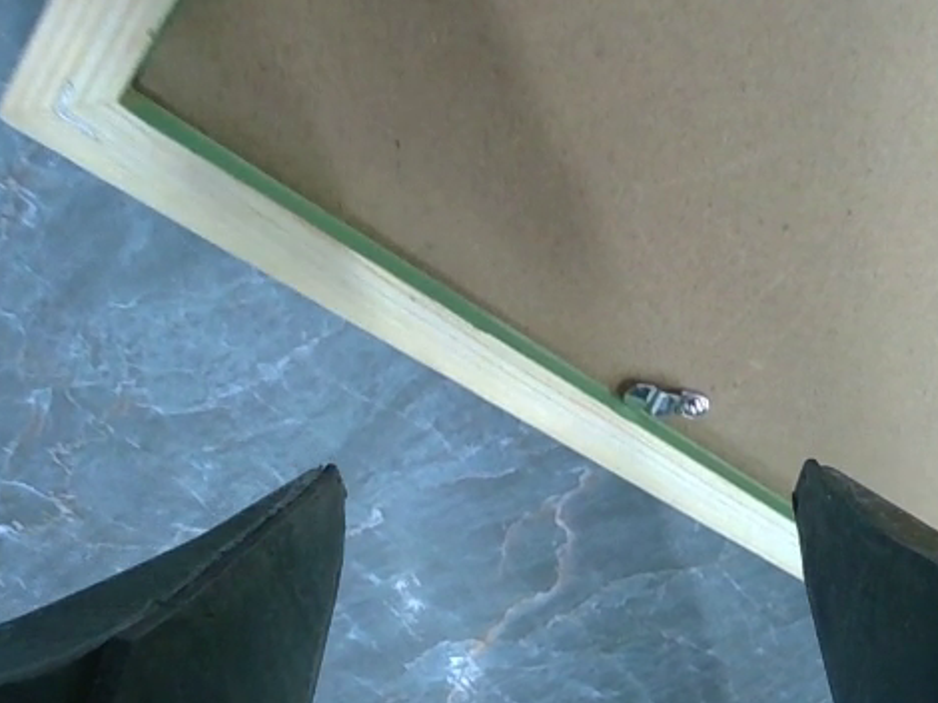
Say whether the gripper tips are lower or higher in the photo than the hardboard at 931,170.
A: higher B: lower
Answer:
B
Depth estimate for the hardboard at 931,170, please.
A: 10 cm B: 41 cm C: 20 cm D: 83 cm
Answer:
C
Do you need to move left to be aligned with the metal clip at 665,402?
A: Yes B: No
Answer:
B
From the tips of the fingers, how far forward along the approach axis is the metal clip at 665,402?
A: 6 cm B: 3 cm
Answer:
A
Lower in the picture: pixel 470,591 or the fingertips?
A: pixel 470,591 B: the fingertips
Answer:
A
